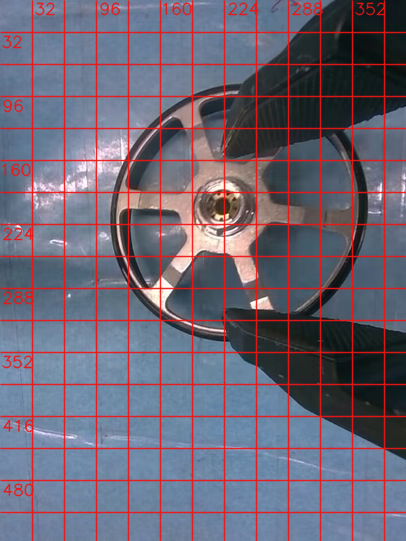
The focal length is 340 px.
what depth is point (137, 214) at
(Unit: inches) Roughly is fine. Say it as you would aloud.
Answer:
five inches
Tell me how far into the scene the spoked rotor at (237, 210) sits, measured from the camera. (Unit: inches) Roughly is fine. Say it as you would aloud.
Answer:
five inches
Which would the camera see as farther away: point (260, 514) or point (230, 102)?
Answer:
point (260, 514)
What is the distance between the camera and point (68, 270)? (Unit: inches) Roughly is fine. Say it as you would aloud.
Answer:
five inches
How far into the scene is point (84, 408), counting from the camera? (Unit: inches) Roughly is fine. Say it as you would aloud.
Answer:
six inches
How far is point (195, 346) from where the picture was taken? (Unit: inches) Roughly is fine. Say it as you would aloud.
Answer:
five inches
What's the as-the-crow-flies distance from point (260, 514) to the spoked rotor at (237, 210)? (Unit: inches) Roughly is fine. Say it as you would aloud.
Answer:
five inches
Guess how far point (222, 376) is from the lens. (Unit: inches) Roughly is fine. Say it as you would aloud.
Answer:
five inches
